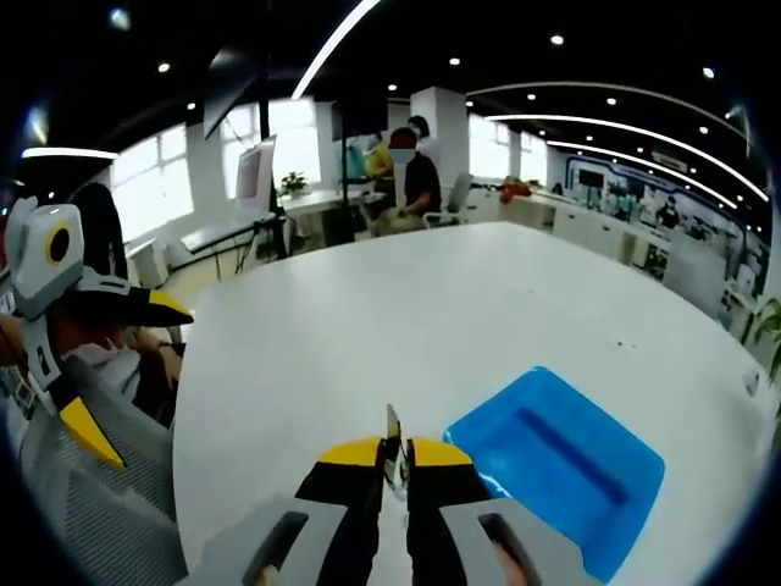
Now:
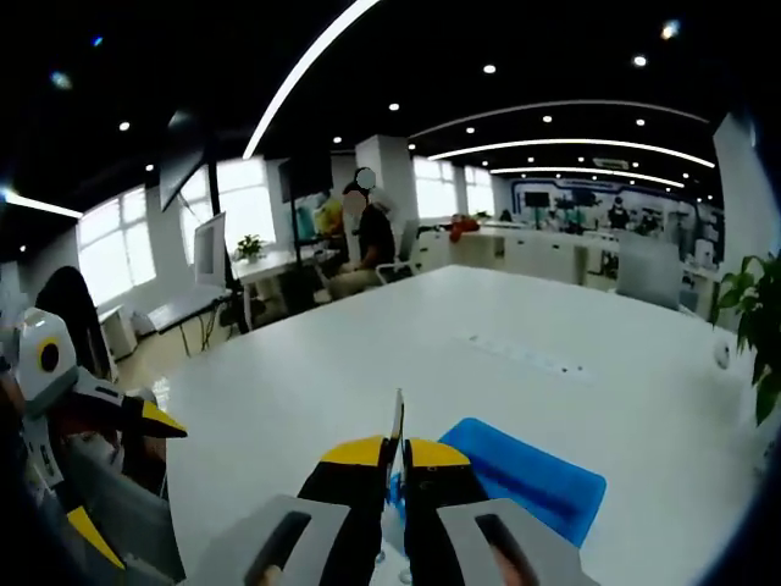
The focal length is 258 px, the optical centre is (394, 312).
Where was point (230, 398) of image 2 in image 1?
[259, 319]
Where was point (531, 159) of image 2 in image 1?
[590, 138]
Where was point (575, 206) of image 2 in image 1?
[627, 195]
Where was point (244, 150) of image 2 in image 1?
[294, 90]
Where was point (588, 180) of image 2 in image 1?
[644, 172]
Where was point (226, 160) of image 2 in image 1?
[274, 99]
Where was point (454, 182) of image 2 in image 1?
[509, 146]
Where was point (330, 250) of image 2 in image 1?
[377, 193]
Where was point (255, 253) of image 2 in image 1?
[299, 189]
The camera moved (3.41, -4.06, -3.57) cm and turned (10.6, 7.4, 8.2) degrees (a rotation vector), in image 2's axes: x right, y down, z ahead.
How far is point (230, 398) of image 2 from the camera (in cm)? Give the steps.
Match in image 1: (259, 319)
Lens distortion: too large to triangulate
Estimated depth ~ 37.6 cm
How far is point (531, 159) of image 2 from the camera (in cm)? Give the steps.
Match in image 1: (590, 138)
Lens distortion: too large to triangulate
Estimated depth ~ 452.8 cm
